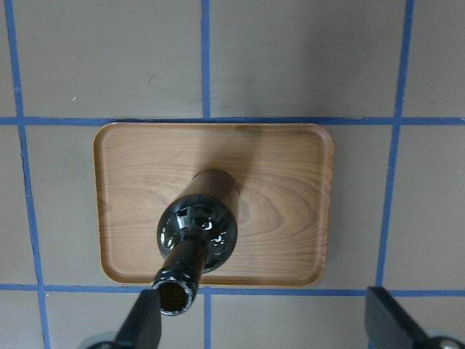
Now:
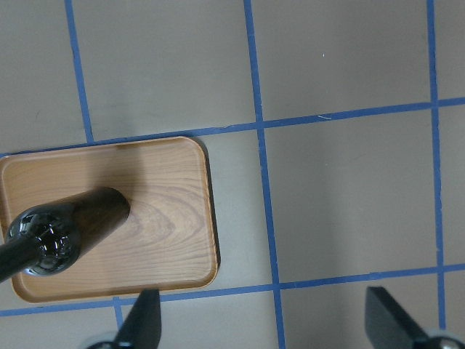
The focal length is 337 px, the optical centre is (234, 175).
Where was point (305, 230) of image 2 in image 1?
[421, 239]
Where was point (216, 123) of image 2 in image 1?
[349, 114]
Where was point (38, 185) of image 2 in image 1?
[141, 157]
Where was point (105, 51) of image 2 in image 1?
[240, 16]
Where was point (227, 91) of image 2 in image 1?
[368, 80]
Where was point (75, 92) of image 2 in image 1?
[197, 59]
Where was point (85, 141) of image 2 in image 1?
[200, 116]
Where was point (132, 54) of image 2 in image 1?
[270, 24]
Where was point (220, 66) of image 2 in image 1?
[366, 50]
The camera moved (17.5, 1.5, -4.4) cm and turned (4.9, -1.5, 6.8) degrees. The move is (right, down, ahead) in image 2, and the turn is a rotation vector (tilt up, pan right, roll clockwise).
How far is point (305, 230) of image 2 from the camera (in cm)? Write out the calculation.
In image 1: (421, 239)
Lens distortion: small
With the camera's turn undone = (421, 239) rotated by (-4.9, 1.5, -6.8) degrees = (444, 246)
Disparity in x = 444 − 305 = 139 px
Pixels from centre = 444 − 234 = 210 px
Depth = (focal length × move right − pixels from centre × move ahead) ÷ disparity = (337 × 17.5 − 210 × (-4.4)) ÷ 139 = (5897.5 − (-924)) ÷ 139 = 6821.5 ÷ 139 = 49.1 cm
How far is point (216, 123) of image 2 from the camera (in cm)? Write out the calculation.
In image 1: (349, 114)
Lens distortion: small
With the camera's turn undone = (349, 114) rotated by (-4.9, 1.5, -6.8) degrees = (351, 129)
Disparity in x = 351 − 216 = 135 px
Pixels from centre = 351 − 234 = 117 px
Depth = (focal length × move right − pixels from centre × move ahead) ÷ disparity = (337 × 17.5 − 117 × (-4.4)) ÷ 135 = (5897.5 − (-514.8)) ÷ 135 = 6412.3 ÷ 135 = 47.5 cm
